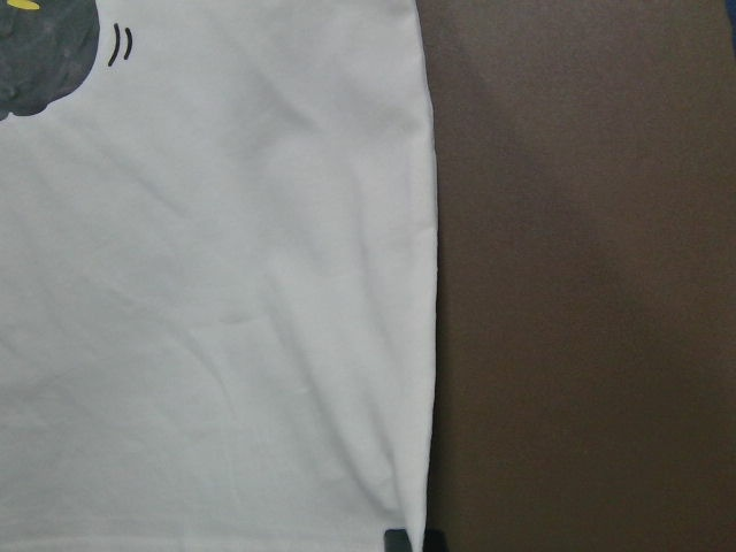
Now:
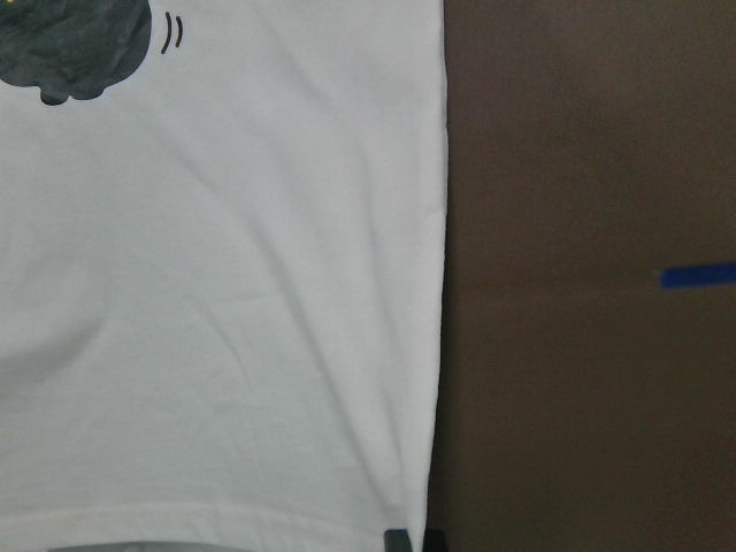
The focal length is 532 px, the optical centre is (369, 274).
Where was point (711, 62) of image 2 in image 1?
[704, 325]
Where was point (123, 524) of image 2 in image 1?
out of view
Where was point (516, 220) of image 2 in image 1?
[510, 478]
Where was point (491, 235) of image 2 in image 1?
[484, 493]
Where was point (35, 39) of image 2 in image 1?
out of view
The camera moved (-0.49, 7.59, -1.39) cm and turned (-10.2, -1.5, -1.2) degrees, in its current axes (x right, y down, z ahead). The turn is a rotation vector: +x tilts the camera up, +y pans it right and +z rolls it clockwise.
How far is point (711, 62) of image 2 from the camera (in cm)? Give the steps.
In image 1: (704, 325)
Lens distortion: small
With the camera's turn undone = (704, 325) rotated by (10.2, 1.5, 1.2) degrees = (723, 237)
Shift in y = 237 − 62 = 175 px
Pixels from centre = 237 − 274 = -37 px
Depth = (focal length × move down − pixels from centre × move ahead) / shift = (532 × 7.59 − (-37) × (-1.39)) / 175 = (4037.88 − 51.43) / 175 = 3986.45 / 175 = 22.8 cm
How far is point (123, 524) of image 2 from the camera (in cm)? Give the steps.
In image 1: out of view, so can't triangulate
Estimated depth ≈ 27.9 cm
